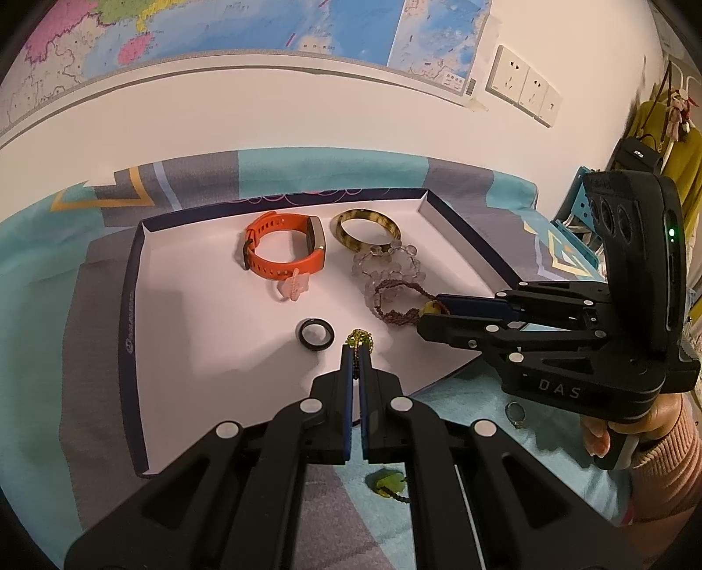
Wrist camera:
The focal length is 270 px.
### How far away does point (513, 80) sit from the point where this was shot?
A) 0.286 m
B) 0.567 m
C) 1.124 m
A

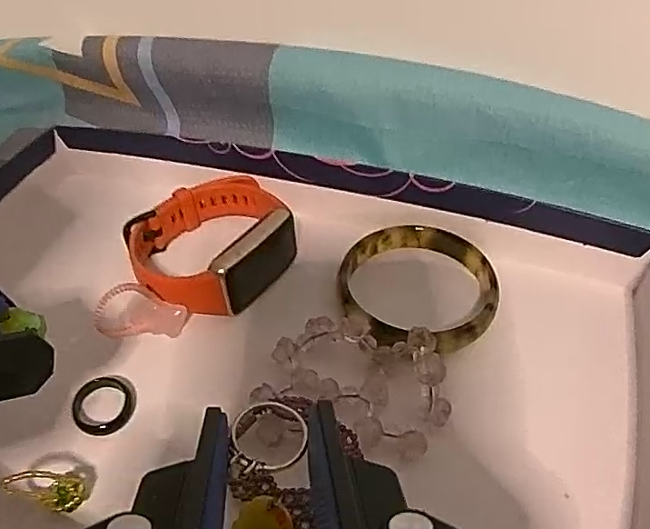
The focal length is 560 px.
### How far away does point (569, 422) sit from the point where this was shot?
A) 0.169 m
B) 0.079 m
A

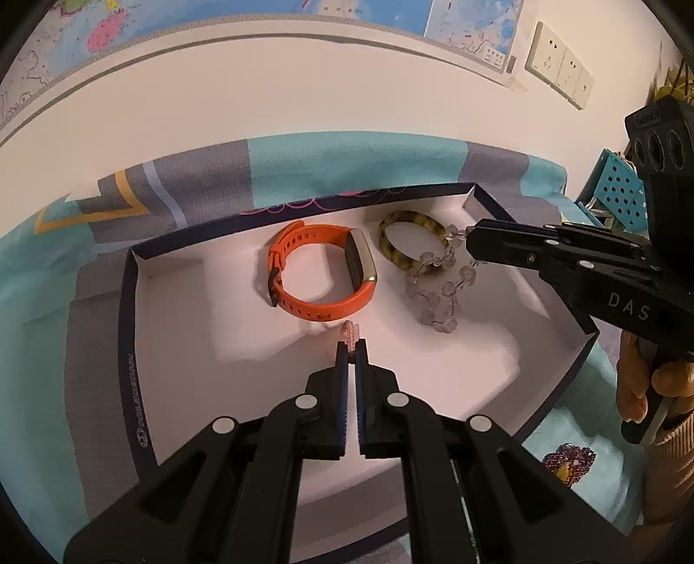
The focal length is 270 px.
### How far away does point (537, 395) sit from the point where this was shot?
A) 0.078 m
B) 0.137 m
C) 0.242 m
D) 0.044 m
B

